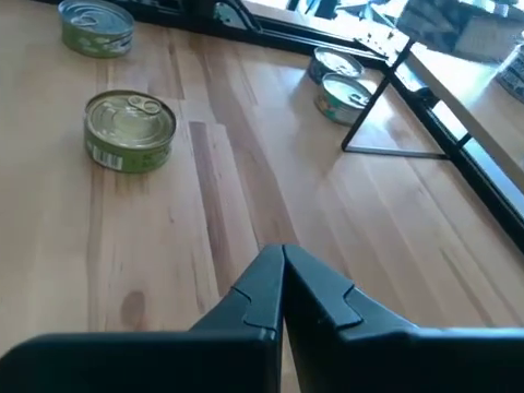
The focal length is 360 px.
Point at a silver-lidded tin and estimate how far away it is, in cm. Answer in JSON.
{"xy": [334, 61], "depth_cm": 56.9}
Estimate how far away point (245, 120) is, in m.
0.443
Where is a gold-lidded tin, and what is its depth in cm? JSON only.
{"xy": [130, 119], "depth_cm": 33.9}
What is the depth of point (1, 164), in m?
0.295
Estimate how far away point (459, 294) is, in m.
0.365
